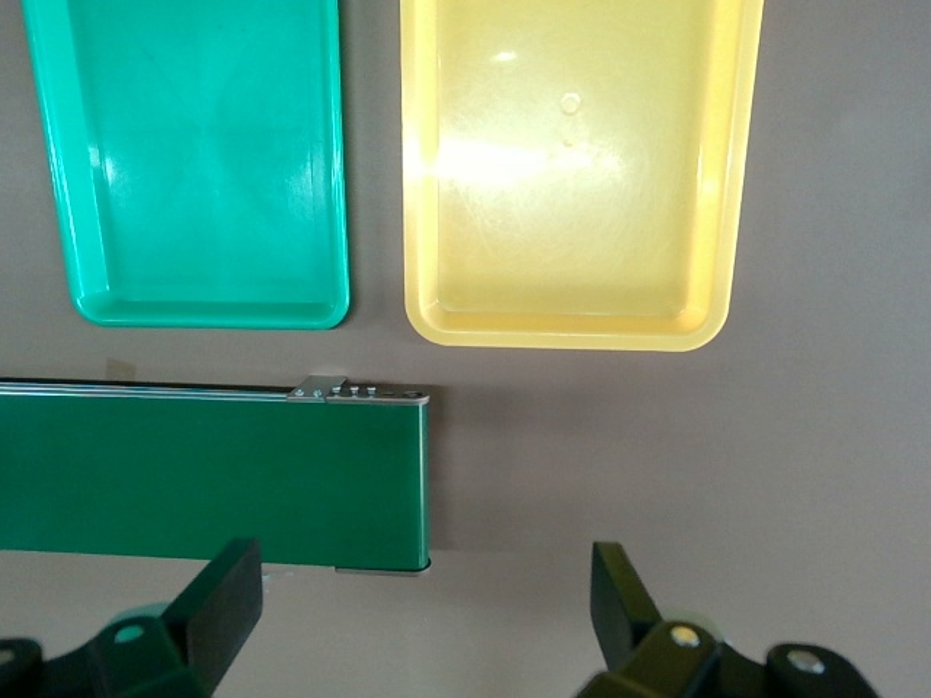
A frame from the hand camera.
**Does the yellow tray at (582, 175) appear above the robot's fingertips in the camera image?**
yes

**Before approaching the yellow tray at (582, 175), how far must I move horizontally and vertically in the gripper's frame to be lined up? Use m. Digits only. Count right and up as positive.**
(0.107, 0.169)

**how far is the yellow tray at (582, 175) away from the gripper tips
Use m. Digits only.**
0.376

